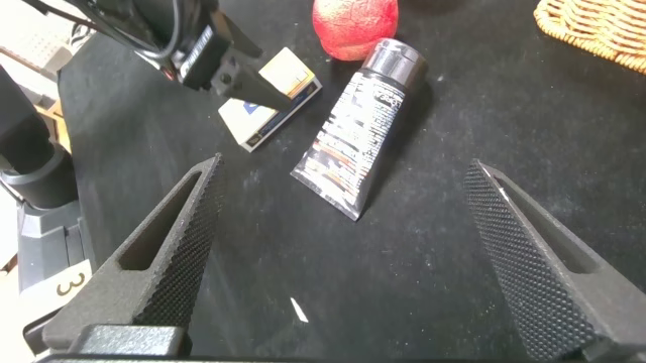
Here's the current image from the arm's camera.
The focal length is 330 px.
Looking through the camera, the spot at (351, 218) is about 24.9cm away.
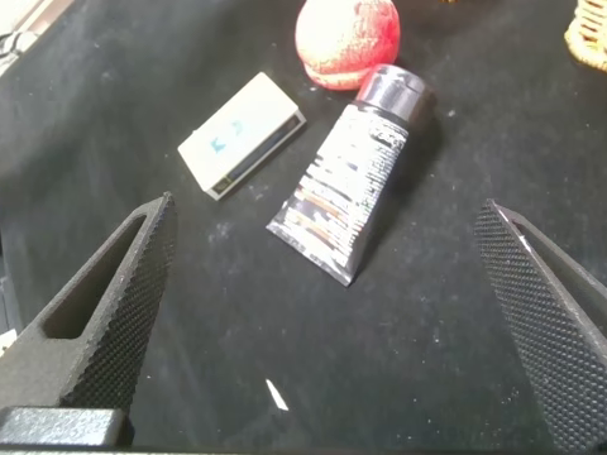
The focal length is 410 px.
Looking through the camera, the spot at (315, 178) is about 27.0cm away.
